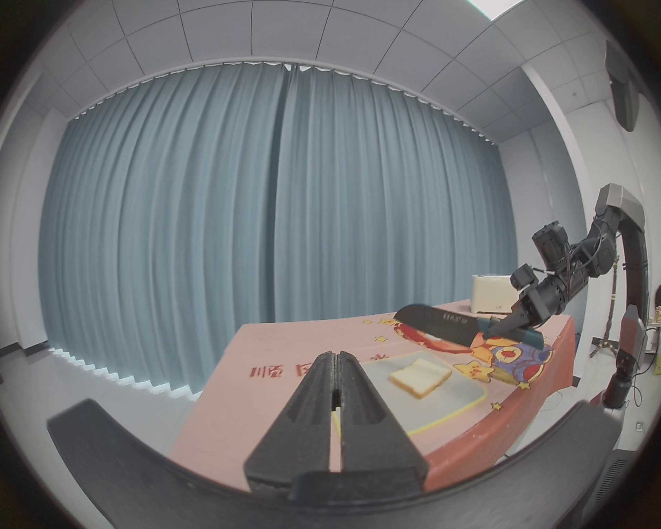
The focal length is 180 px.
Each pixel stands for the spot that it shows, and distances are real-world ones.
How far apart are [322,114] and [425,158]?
3.357ft

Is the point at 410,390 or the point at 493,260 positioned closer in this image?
the point at 410,390

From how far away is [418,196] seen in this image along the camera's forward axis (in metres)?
1.40

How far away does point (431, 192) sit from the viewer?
1.44 meters

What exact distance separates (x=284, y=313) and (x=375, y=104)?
6.470 ft

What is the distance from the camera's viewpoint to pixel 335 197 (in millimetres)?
1209

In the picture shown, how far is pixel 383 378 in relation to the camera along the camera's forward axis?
29.6 cm

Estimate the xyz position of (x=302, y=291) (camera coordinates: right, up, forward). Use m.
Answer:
(-0.176, -0.180, 1.139)

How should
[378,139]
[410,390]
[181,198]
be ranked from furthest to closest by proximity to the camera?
1. [378,139]
2. [181,198]
3. [410,390]

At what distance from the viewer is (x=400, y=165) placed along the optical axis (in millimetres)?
1369

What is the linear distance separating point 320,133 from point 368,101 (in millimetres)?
695

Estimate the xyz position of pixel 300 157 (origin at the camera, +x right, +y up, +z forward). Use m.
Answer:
(-0.208, 0.760, 1.161)

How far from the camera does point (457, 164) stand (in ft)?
5.17

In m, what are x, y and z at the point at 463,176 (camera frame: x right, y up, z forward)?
(1.493, 0.976, 1.591)

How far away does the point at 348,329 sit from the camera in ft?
1.89

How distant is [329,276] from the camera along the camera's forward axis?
1234 millimetres

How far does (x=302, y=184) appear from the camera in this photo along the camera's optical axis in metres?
1.16

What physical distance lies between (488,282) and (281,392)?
2.714 feet

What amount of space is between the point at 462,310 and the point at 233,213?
1359 mm

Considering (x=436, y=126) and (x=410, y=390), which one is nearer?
(x=410, y=390)

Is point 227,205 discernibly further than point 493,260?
No

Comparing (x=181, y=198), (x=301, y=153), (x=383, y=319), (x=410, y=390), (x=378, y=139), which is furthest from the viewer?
(x=378, y=139)

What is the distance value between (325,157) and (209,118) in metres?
0.97
